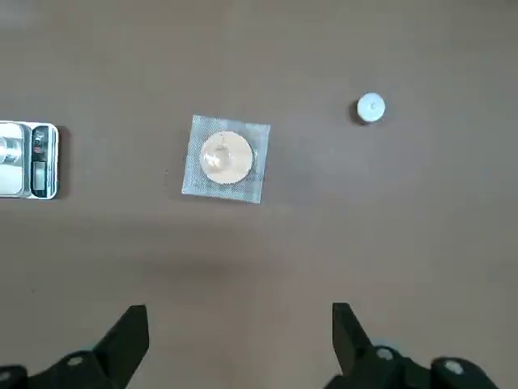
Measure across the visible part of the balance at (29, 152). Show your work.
Physical span ≈ 14.8 cm
Opposite edges: (28, 197), (30, 122)
Span in the image = sqrt((30 - 28)^2 + (197 - 122)^2) = 75 px
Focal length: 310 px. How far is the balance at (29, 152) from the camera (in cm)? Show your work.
Depth = focal length * physical span / span in the image = 310 * 14.8 / 75 = 61.2 cm
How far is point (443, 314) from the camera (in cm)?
63.2
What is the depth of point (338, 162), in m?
0.624
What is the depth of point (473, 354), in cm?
63.4
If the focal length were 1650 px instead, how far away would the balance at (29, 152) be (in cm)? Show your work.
Depth = focal length * physical span / span in the image = 1650 * 14.8 / 75 = 325.6 cm
